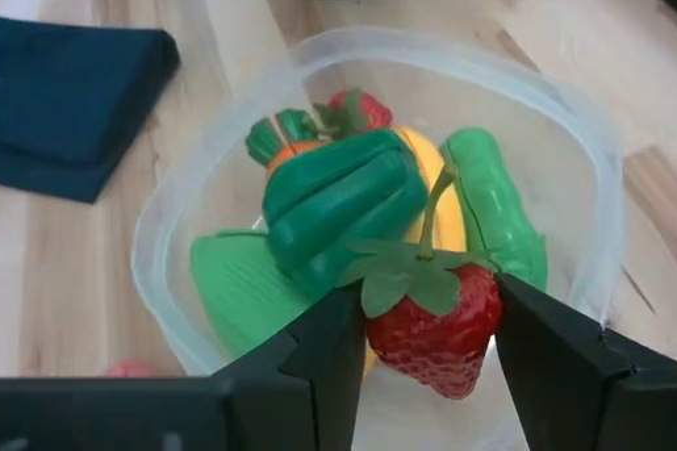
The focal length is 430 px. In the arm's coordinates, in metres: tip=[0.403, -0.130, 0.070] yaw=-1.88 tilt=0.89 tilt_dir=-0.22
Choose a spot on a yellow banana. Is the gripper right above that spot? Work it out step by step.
Yellow banana: pixel (450, 236)
Where the gripper would land: (431, 290)
Offset right in the picture ~ 0.007 m
Offset up in the picture ~ 0.037 m
Picture right, in the arm's axes = (cos(yaw), sin(yaw)) = (cos(-1.88), sin(-1.88)) = (-0.304, -0.953)
Picture up, in the arm's axes = (-sin(yaw), cos(yaw)) = (0.953, -0.304)
Move = offset right * picture right + offset up * picture up = 0.007 * (-0.304, -0.953) + 0.037 * (0.953, -0.304) = (0.033, -0.018) m
Target = tip + move = (0.403, -0.130) + (0.033, -0.018) = (0.436, -0.148) m
Distance to move = sqrt(0.033**2 + (-0.018)**2) = 0.038 m
Lined up (within 0.02 m)? 0.038 >= 0.02, so no
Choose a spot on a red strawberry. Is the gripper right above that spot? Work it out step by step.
Red strawberry: pixel (354, 115)
Where the gripper would land: (431, 290)
Offset right in the picture ~ -0.034 m
Offset up in the picture ~ 0.109 m
Picture right, in the arm's axes = (cos(yaw), sin(yaw)) = (cos(-1.88), sin(-1.88)) = (-0.304, -0.953)
Picture up, in the arm's axes = (-sin(yaw), cos(yaw)) = (0.953, -0.304)
Move = offset right * picture right + offset up * picture up = -0.034 * (-0.304, -0.953) + 0.109 * (0.953, -0.304) = (0.114, -0.001) m
Target = tip + move = (0.403, -0.130) + (0.114, -0.001) = (0.517, -0.131) m
Distance to move = sqrt(0.114**2 + (-0.001)**2) = 0.114 m
Lined up (within 0.02 m)? 0.114 >= 0.02, so no
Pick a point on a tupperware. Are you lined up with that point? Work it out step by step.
Tupperware: pixel (576, 192)
Where the gripper would land: (431, 290)
Offset right in the picture ~ 0.071 m
Offset up in the picture ~ 0.075 m
Picture right, in the arm's axes = (cos(yaw), sin(yaw)) = (cos(-1.88), sin(-1.88)) = (-0.304, -0.953)
Picture up, in the arm's axes = (-sin(yaw), cos(yaw)) = (0.953, -0.304)
Move = offset right * picture right + offset up * picture up = 0.071 * (-0.304, -0.953) + 0.075 * (0.953, -0.304) = (0.050, -0.090) m
Target = tip + move = (0.403, -0.130) + (0.050, -0.090) = (0.453, -0.220) m
Distance to move = sqrt(0.050**2 + (-0.090)**2) = 0.103 m
Lined up (within 0.02 m)? 0.103 >= 0.02, so no
